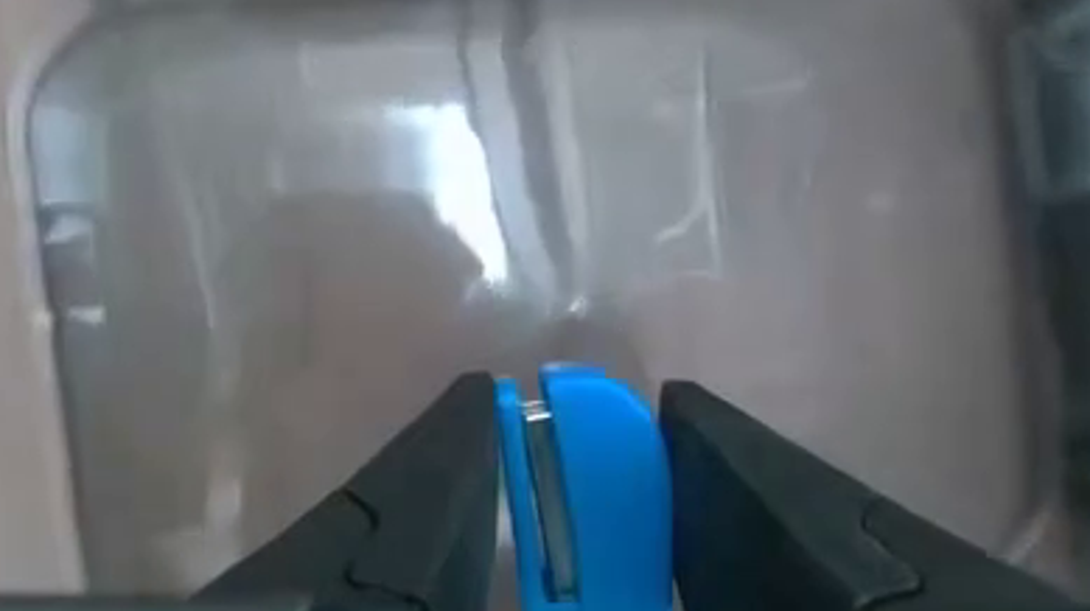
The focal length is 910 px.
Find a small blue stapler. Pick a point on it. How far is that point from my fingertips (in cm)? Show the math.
Where the fingertips would meet: pixel (583, 413), depth: about 10.9 cm
Small blue stapler: pixel (592, 550), depth: about 9.3 cm
Ahead = object depth - fingertip depth = 9.3 - 10.9 = -1.6 cm
Right of the fingertips: about 0.0 cm
Down from the fingertips: about 1.2 cm
Distance = sqrt(ahead^2 + right^2 + down^2) = sqrt((-1.6)^2 + 0.0^2 + 1.2^2) = 2.0 cm
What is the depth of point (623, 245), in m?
0.163
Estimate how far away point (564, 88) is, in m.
0.161
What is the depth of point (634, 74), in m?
0.163
